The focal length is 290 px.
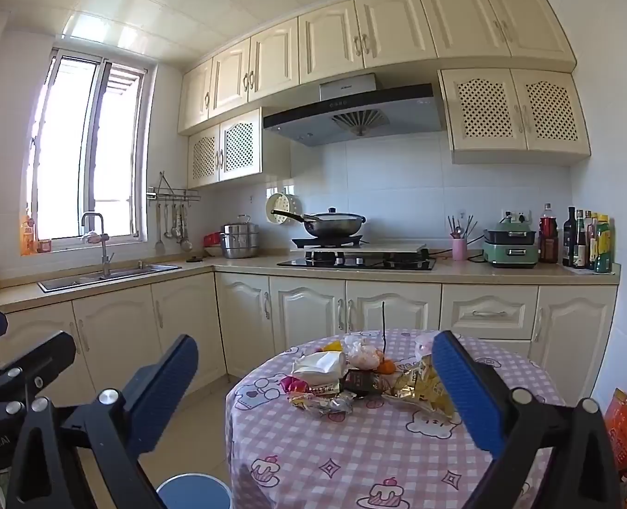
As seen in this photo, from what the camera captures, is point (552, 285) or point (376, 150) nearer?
point (552, 285)

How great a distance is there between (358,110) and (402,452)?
1294 mm

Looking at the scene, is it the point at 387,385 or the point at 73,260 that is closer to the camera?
the point at 387,385

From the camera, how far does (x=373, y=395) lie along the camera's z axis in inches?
16.52

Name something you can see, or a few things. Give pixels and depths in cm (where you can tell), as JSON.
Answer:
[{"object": "crumpled gold foil wrapper", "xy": [423, 385], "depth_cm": 36.2}, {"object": "dark packet", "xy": [358, 381], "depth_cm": 43.0}, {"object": "clear crinkled wrapper", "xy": [323, 404]}, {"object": "pink candy wrapper", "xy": [291, 383], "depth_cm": 41.6}]

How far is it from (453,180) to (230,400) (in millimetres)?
1506

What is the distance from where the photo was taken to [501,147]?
102.5 centimetres

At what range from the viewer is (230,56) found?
1.567 m

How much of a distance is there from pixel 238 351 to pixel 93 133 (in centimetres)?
170.8

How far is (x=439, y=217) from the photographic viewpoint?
1.480 meters

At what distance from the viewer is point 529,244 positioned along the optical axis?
0.916 m

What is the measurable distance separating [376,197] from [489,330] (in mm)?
1013

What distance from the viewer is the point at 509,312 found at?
2.865ft

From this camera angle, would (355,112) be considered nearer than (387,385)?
No

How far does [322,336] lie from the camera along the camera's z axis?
4.185ft

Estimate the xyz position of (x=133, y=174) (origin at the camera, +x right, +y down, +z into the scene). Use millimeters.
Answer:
(-1302, -582, 1714)

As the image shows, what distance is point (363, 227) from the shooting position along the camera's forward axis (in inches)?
67.17

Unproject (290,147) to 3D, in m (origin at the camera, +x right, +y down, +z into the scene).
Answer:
(-0.163, -0.749, 1.897)
